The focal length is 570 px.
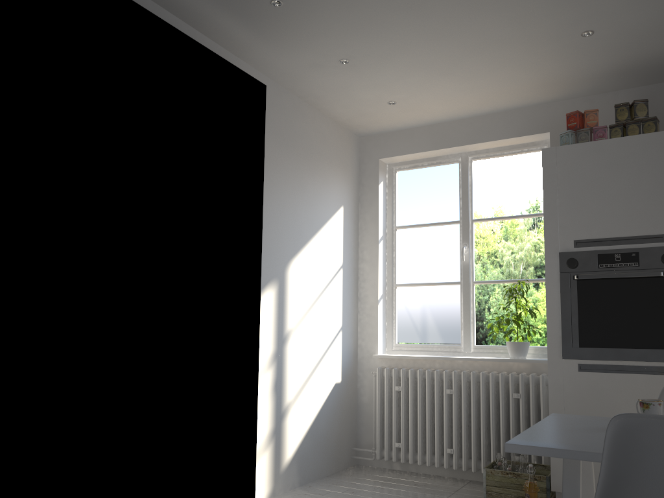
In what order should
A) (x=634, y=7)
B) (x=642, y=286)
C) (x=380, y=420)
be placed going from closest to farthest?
(x=634, y=7), (x=642, y=286), (x=380, y=420)

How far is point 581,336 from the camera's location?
3.21 meters

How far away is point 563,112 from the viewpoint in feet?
12.7

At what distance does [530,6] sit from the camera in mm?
2799

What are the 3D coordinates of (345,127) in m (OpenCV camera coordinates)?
(0.10, -1.11, 4.44)

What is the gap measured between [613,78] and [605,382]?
187 centimetres

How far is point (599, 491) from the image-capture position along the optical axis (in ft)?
4.74

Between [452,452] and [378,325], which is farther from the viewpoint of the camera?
[378,325]

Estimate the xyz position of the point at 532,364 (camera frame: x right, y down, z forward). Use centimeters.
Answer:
(133, 62, 382)

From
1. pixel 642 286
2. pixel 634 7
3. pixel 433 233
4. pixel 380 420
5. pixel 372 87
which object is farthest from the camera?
pixel 433 233

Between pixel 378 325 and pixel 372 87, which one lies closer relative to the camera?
pixel 372 87

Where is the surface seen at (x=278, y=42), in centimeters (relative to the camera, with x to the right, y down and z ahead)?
(-30, -126, 317)

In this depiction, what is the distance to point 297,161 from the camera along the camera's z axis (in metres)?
3.85

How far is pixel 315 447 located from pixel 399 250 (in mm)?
1665

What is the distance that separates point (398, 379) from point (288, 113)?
6.62 feet

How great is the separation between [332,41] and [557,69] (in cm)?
139

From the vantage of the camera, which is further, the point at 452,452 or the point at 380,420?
the point at 380,420

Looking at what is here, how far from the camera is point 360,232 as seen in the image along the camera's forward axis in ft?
15.0

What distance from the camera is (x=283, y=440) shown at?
357 centimetres

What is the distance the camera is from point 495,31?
3.03m

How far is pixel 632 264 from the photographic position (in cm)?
311

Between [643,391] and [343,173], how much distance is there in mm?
2494

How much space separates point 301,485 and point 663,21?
3.34m
